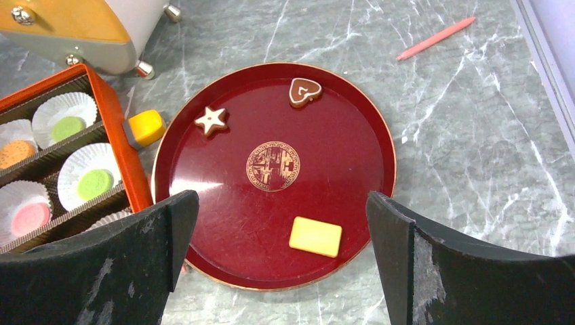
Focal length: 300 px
Query: If the image were displayed upside down on a monitor, which of the patterned disc or the yellow rectangle would a viewer see further down the screen?
Options: the patterned disc | the yellow rectangle
Result: the patterned disc
Query: If each object's y is its pixel distance from the top edge of the image, which is nearer zero, the yellow rectangle or the patterned disc?
Options: the patterned disc | the yellow rectangle
Result: the patterned disc
